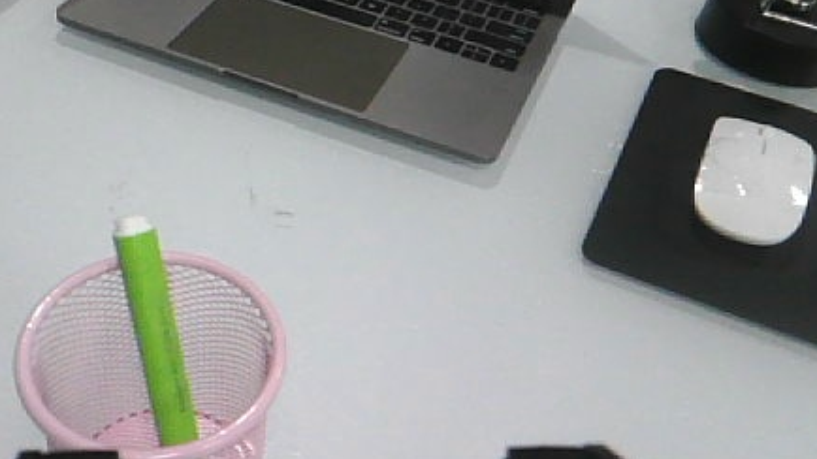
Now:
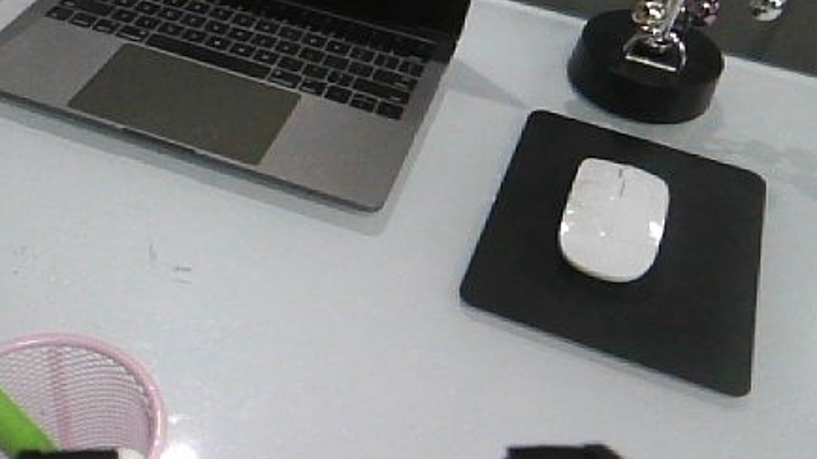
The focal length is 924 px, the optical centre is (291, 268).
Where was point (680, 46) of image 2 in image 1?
out of view
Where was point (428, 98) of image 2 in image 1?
[545, 52]
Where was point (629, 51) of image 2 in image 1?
[767, 8]
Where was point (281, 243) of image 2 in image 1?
[387, 192]
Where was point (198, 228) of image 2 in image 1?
[300, 174]
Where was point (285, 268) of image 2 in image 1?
[391, 217]
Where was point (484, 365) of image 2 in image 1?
[609, 326]
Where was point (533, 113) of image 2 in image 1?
[659, 71]
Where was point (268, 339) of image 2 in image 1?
[373, 288]
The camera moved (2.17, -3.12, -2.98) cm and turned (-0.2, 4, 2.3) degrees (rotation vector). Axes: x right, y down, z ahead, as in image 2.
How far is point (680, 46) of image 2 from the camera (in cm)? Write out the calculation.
Match in image 1: out of view, so can't triangulate
Depth: about 65.2 cm
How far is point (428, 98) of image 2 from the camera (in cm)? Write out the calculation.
Match in image 1: (545, 52)
Lens distortion: small
Corrected for the turn = (545, 52) rotated by (0.2, -4, -2.3) degrees = (468, 44)
Shift in y = 44 - 98 = -54 px
Pixels from centre = 44 - 268 = -224 px
Depth = (focal length * move down - pixels from centre * move ahead) / shift = (924 * (-3.12) - (-224) * (-2.98)) / (-54) = (-2882.88 - 667.52) / (-54) = -3550.4 / (-54) = 65.7 cm
